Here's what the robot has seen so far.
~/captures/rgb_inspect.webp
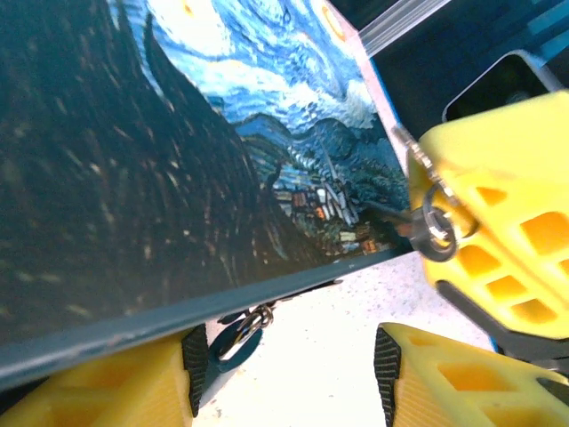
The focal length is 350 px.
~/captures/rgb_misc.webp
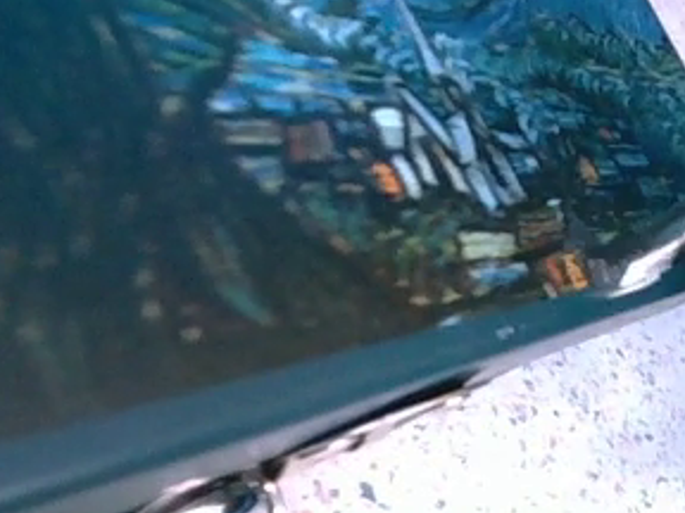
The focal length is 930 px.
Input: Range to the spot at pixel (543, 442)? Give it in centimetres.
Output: 20.9 centimeters
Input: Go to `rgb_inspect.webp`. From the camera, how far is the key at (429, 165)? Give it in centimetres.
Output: 7.7 centimeters
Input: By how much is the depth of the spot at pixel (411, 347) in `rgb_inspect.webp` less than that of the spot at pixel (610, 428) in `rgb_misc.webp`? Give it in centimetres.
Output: 16.0 centimeters
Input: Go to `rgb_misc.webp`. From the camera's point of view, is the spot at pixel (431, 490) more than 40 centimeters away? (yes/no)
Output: No
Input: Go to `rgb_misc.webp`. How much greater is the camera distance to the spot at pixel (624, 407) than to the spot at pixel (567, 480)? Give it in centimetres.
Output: 3.5 centimeters
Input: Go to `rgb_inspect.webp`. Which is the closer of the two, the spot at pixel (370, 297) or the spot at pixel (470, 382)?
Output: The spot at pixel (470, 382)
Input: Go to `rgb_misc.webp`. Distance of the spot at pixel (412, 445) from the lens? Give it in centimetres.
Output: 17.7 centimeters
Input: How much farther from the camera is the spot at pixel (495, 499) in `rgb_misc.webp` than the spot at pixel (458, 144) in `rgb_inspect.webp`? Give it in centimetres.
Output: 10.9 centimeters
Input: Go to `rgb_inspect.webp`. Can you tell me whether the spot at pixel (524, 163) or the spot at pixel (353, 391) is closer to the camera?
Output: The spot at pixel (524, 163)
